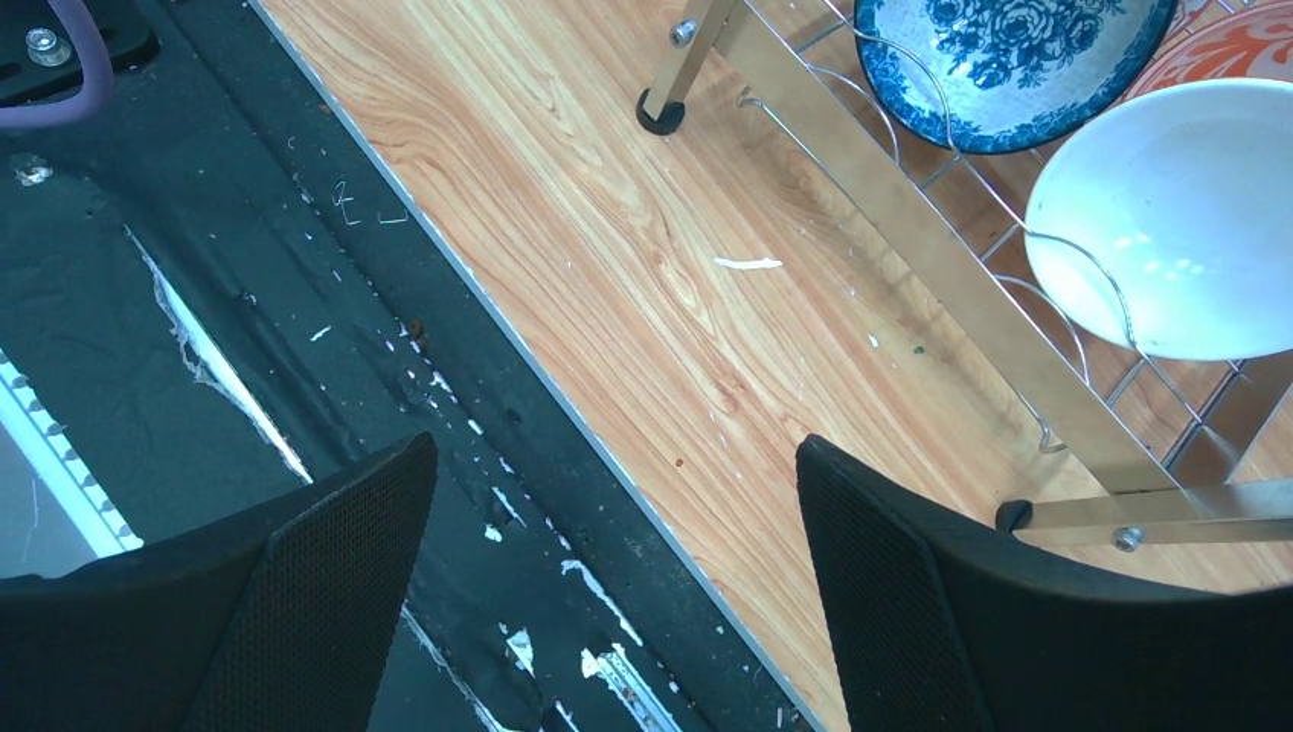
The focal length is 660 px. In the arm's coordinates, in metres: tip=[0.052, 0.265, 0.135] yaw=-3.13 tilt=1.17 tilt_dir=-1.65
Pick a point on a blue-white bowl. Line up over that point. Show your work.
Blue-white bowl: at (1034, 61)
Spot straight below the gripper: (564, 497)
Offset right in the picture ≈ 0.200 m
Offset up in the picture ≈ 0.192 m
Picture right, in the arm's axes = (cos(yaw), sin(yaw)) = (cos(-3.13), sin(-3.13)) = (-1.000, -0.012)
Picture up, in the arm's axes = (-sin(yaw), cos(yaw)) = (0.012, -1.000)
Move = offset right × picture right + offset up × picture up = 0.200 × (-1.000, -0.012) + 0.192 × (0.012, -1.000) = (-0.198, -0.194) m
Goal = tip + move = (0.052, 0.265) + (-0.198, -0.194) = (-0.146, 0.071) m
Distance to move = √((-0.198)² + (-0.194)²) = 0.277 m
Lined up before the move (within 0.02 m)? 0.277 ≥ 0.02, so no
